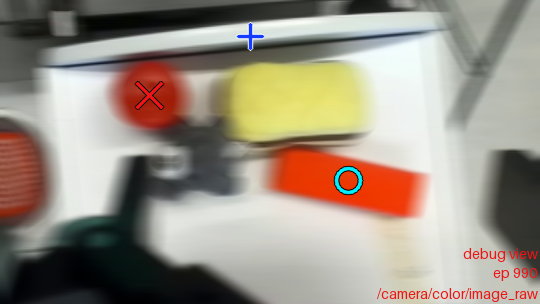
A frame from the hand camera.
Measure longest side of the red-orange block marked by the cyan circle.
About 9.3 cm.
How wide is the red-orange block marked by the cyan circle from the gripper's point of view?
About 2.9 cm.
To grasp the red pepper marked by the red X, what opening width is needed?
About 3.9 cm.
